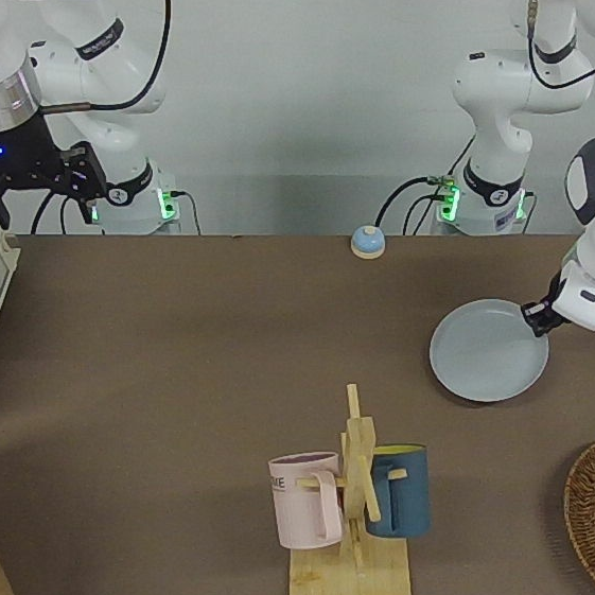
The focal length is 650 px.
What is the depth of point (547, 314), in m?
0.962
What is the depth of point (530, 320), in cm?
96.2
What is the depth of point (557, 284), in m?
0.911
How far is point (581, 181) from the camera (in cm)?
80.8
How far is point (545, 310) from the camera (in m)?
0.948
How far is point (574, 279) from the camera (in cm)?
84.7
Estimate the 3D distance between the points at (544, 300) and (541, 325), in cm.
7.0
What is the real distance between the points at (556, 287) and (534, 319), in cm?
6.3
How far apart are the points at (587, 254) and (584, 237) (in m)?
0.026
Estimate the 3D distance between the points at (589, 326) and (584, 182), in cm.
18.1
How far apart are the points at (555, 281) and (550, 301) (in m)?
0.030
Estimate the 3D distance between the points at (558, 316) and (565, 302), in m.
0.122
